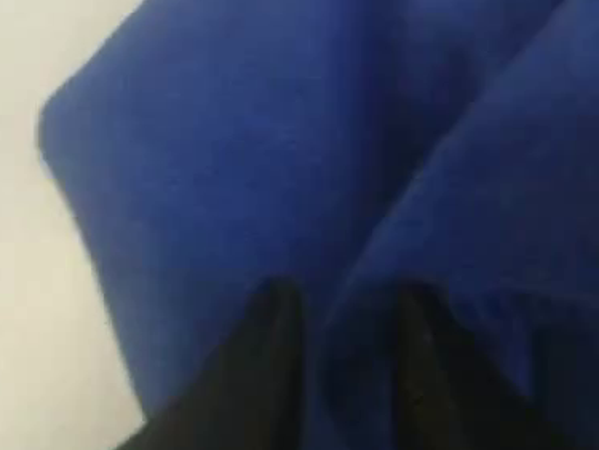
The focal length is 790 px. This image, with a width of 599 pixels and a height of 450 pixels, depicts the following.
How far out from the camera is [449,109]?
0.488ft

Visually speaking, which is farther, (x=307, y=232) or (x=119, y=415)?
(x=119, y=415)

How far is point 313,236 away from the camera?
144mm

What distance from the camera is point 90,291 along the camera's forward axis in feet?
0.623

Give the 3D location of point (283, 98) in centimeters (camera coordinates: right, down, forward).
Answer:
(-0.3, -2.4, 14.7)

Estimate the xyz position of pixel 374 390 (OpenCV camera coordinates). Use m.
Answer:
(0.013, 0.027, 0.135)

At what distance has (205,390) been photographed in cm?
8.8

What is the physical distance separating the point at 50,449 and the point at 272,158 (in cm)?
9.2

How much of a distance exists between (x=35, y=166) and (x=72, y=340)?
1.69 inches

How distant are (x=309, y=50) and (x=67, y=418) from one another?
0.103m

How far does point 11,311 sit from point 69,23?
0.233 feet

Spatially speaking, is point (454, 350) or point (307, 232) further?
point (307, 232)

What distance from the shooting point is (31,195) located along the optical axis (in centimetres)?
19.6

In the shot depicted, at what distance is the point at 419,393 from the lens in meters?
0.093

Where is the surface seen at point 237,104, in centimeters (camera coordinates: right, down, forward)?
(-1.2, -2.3, 14.8)

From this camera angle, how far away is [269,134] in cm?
14.7

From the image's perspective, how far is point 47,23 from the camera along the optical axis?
198 mm

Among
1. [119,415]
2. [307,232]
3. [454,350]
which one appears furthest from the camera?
[119,415]

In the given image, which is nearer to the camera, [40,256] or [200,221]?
[200,221]

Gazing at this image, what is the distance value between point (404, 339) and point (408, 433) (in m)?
0.011

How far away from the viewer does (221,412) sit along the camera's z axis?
0.083 m

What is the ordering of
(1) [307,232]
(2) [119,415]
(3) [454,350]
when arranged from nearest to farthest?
(3) [454,350] < (1) [307,232] < (2) [119,415]

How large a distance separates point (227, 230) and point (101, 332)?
5.8 cm
